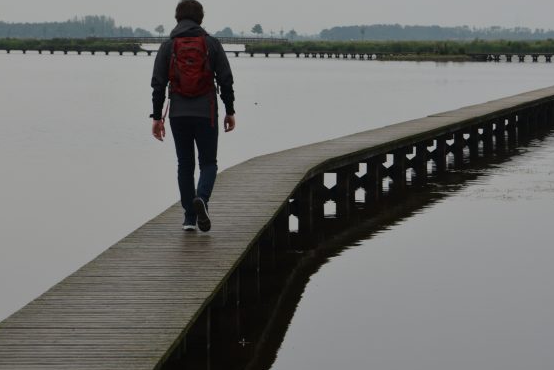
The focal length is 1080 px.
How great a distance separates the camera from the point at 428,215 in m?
17.4

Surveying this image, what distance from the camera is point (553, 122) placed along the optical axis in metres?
36.0

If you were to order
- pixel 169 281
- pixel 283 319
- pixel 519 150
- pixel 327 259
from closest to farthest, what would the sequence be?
1. pixel 169 281
2. pixel 283 319
3. pixel 327 259
4. pixel 519 150

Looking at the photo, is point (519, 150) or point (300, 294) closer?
point (300, 294)

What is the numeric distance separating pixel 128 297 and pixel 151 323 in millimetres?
850

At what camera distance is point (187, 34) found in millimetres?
9710

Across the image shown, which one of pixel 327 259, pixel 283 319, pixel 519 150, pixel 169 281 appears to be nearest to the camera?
pixel 169 281

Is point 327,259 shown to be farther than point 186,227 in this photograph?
Yes

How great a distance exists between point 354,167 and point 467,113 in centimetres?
913

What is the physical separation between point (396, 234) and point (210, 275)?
6961mm

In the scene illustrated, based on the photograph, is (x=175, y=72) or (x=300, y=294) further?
(x=300, y=294)

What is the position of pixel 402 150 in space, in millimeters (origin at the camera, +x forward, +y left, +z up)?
(20766, -2414, 666)

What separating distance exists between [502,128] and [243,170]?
49.9 feet

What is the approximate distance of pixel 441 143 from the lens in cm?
2401

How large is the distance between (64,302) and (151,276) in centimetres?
95

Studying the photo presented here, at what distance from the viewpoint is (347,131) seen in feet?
116

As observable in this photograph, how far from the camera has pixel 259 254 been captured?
506 inches

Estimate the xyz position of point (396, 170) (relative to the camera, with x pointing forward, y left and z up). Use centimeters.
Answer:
(2116, -234, 29)

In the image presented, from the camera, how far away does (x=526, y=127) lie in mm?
32342

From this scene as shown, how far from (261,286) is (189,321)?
180 inches

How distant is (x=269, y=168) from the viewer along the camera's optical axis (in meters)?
16.3

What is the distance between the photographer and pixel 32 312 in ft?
26.6

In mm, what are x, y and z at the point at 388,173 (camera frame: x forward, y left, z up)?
(21417, -2210, 229)
